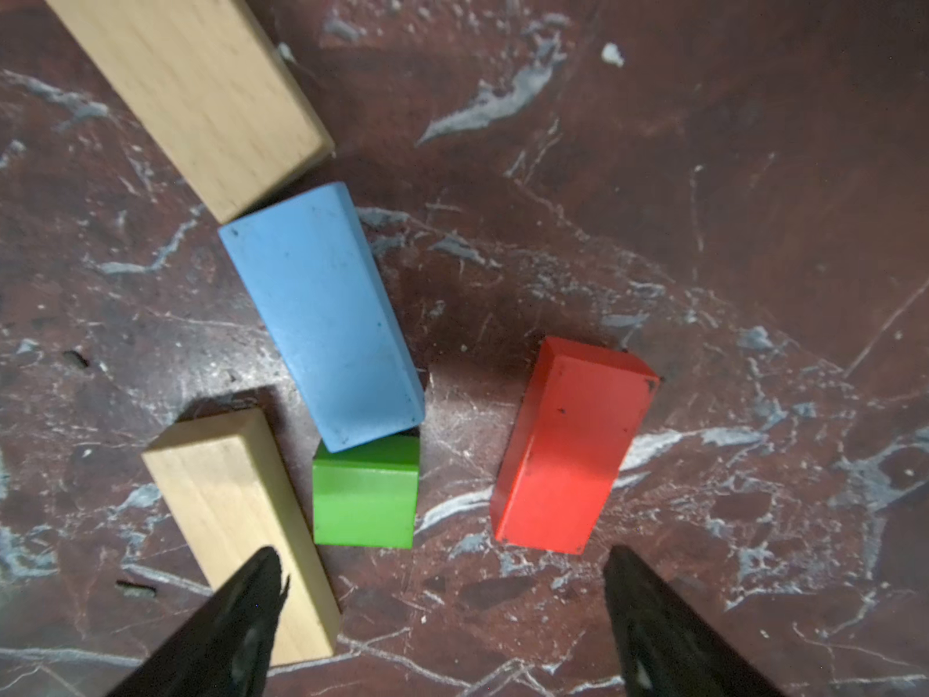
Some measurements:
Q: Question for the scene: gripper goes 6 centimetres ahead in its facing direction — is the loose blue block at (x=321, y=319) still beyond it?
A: no
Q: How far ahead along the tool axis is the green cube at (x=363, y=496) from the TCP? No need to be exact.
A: 2 centimetres.
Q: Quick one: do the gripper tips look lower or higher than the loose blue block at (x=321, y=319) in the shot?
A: In the shot, the gripper tips appear lower than the loose blue block at (x=321, y=319).
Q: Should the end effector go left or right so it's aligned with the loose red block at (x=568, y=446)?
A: Hmm, right.
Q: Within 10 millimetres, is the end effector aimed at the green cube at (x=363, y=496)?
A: no
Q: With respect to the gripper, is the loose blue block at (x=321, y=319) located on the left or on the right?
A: It's left for the loose blue block at (x=321, y=319).
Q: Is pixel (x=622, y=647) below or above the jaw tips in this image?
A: Pixel (x=622, y=647) appears below the jaw tips in the image.
